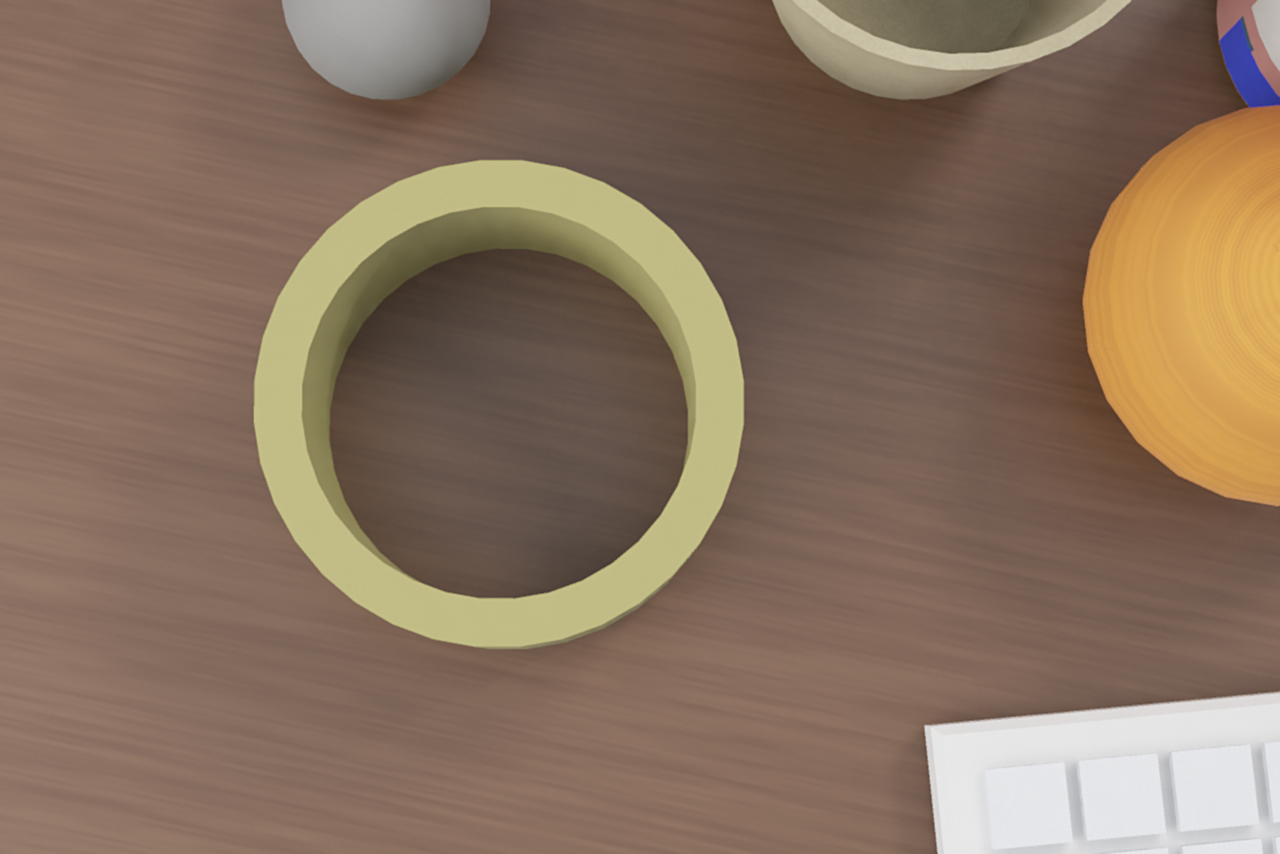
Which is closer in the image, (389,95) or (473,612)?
(473,612)

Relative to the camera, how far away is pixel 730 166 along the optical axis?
531 millimetres

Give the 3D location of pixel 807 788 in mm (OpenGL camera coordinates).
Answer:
(35, -75, -519)

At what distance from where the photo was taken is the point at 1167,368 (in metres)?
0.469

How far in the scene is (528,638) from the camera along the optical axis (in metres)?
0.473

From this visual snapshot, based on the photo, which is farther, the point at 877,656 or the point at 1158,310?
the point at 877,656

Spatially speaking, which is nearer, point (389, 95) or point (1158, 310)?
point (1158, 310)

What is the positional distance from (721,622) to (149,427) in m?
0.127

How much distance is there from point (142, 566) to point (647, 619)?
0.350ft

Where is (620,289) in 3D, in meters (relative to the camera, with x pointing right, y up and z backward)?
(-0.004, 0.029, -0.528)

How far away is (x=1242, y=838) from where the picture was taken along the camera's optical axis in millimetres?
505

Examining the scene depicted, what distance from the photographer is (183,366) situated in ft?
1.724

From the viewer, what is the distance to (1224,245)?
18.17 inches

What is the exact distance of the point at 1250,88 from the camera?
522 mm

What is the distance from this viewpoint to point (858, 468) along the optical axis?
525mm

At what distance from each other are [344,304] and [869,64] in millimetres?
114

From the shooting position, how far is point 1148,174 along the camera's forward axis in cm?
48.5

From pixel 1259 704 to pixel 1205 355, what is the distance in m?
0.086

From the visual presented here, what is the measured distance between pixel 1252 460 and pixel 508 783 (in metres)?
0.166

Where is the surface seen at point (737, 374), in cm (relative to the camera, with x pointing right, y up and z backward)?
(1.9, 1.0, -47.8)

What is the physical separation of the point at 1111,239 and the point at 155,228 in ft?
0.656
